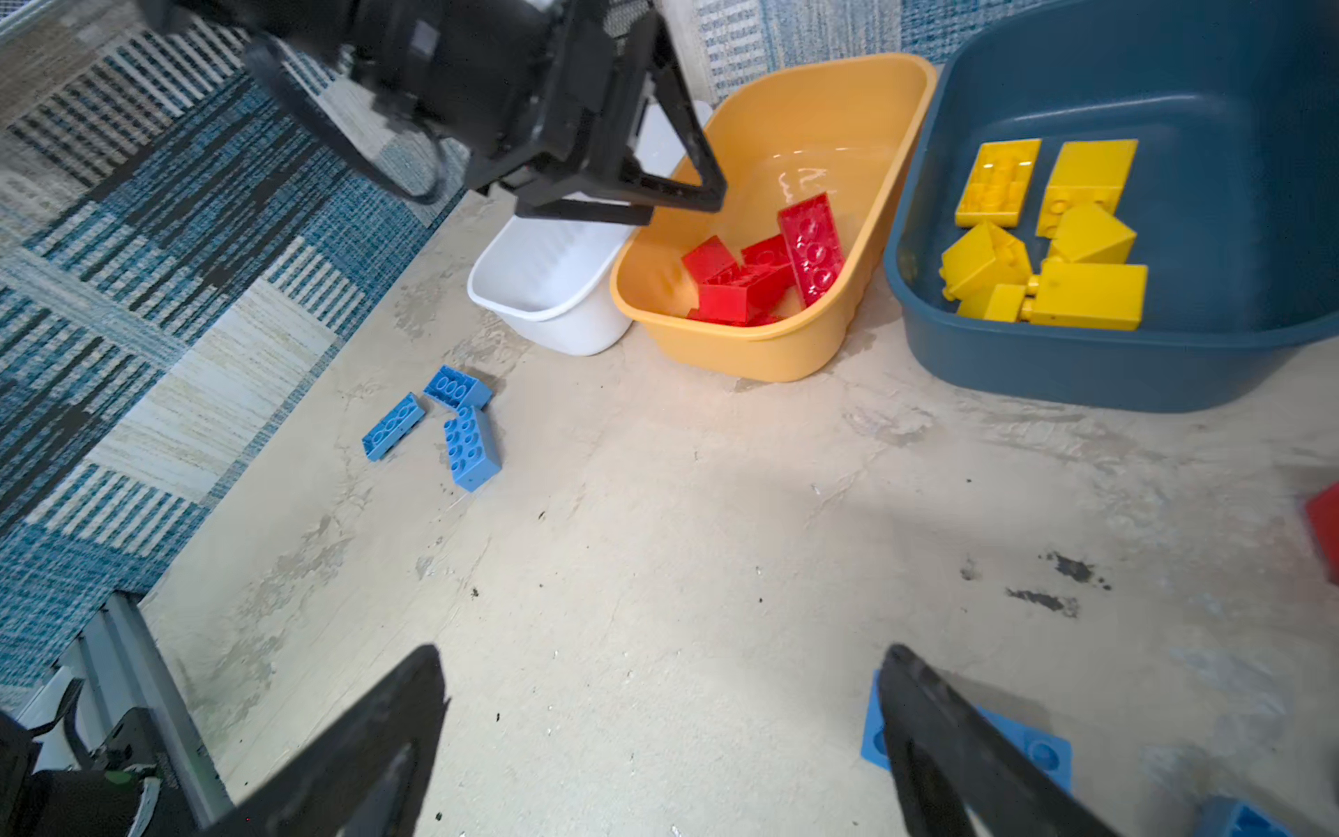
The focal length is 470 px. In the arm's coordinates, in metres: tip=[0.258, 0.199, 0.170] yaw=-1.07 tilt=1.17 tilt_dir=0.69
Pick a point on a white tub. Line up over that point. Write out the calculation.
White tub: pixel (551, 289)
Where the gripper would land: (800, 749)
Error right in the image ≈ -0.178 m
Error up in the image ≈ 0.370 m
Image right, in the arm's axes = (cos(yaw), sin(yaw)) = (cos(-1.07), sin(-1.07)) = (0.480, -0.877)
Image up, in the arm's axes = (-sin(yaw), cos(yaw)) = (0.877, 0.480)
Move = error right * image right + error up * image up = -0.178 * (0.480, -0.877) + 0.370 * (0.877, 0.480) = (0.239, 0.334) m
New position = tip + move = (0.258, 0.199) + (0.239, 0.334) = (0.497, 0.533) m
Distance to move = sqrt(0.239^2 + 0.334^2) = 0.411 m
Lined up already (within 0.02 m)? 0.411 >= 0.02, so no
